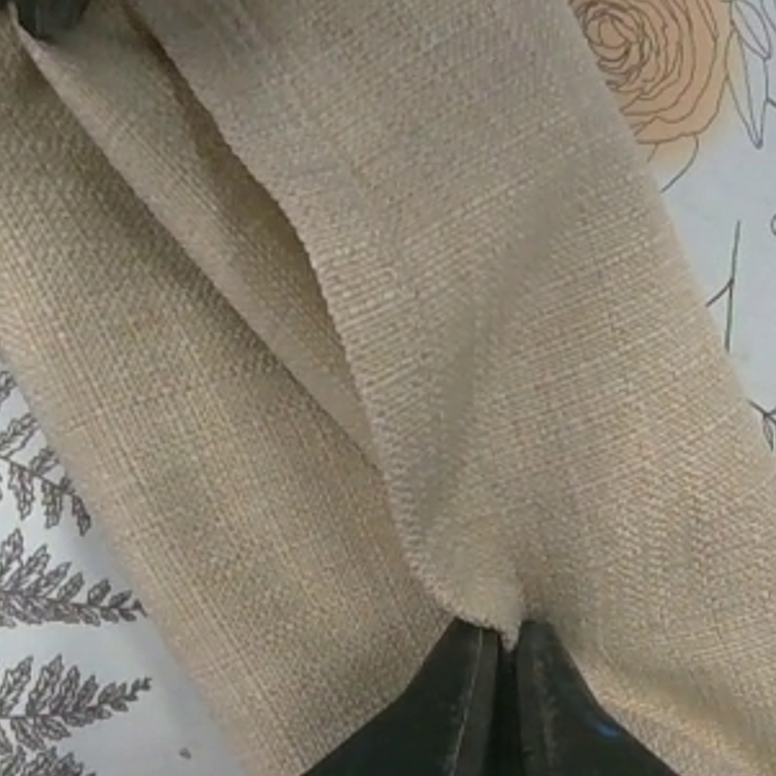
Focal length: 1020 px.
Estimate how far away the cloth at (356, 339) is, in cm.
14.1
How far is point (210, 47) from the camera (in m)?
0.128
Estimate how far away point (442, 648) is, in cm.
13.0
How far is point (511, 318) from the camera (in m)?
0.138
